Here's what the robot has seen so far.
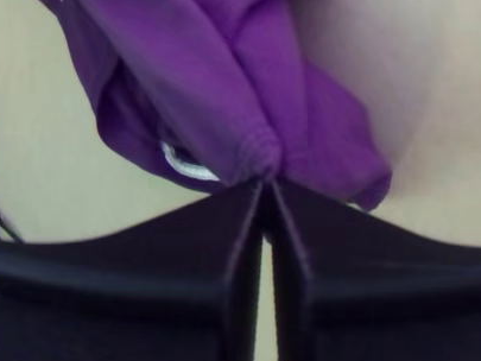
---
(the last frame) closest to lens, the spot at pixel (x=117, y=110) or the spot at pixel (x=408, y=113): The spot at pixel (x=408, y=113)
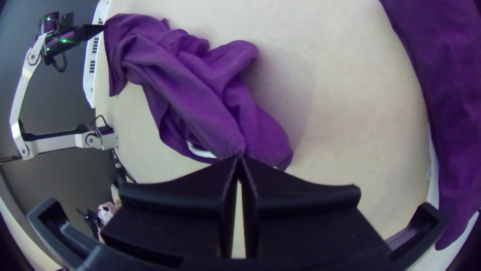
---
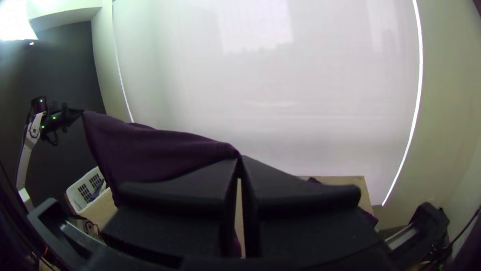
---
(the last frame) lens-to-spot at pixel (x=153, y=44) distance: 850 mm
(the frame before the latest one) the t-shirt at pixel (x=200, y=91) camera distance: 179 mm
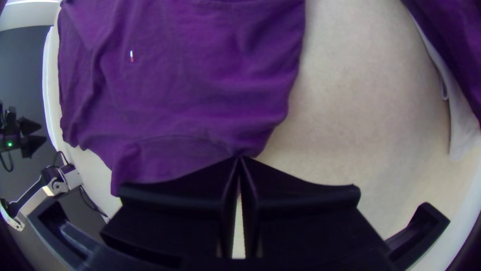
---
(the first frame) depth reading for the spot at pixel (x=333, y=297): 42 mm
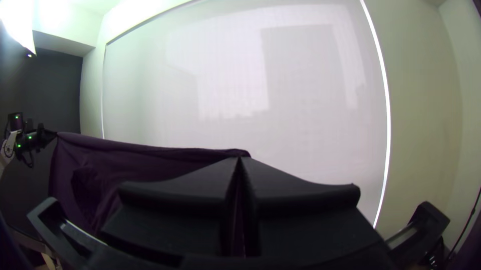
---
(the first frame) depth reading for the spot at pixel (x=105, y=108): 261 mm
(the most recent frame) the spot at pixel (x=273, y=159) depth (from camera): 747 mm
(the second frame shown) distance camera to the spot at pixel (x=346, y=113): 169 mm
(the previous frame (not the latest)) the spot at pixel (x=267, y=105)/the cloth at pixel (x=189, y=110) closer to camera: The spot at pixel (x=267, y=105)
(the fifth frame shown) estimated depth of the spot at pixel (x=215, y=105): 798 mm
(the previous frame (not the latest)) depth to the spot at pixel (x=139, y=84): 147 mm
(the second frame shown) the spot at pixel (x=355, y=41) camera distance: 152 mm
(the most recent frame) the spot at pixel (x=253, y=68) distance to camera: 759 mm
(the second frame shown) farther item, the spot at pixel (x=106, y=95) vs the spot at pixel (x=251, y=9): The spot at pixel (x=106, y=95)
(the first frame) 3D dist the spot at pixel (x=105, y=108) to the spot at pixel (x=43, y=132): 188 mm
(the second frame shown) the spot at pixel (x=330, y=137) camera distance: 182 mm
